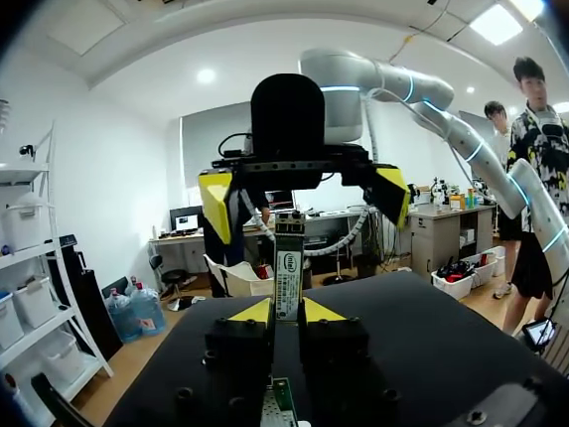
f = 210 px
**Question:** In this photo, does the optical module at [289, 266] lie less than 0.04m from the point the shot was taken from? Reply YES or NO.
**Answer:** NO

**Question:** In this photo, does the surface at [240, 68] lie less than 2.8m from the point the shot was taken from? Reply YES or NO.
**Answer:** YES

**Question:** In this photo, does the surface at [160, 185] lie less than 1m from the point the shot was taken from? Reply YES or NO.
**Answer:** NO

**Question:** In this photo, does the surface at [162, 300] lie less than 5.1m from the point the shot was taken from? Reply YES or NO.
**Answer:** YES

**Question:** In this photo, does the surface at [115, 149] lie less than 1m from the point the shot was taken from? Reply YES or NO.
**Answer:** NO

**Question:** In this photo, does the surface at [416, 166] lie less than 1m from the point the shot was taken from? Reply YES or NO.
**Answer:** NO

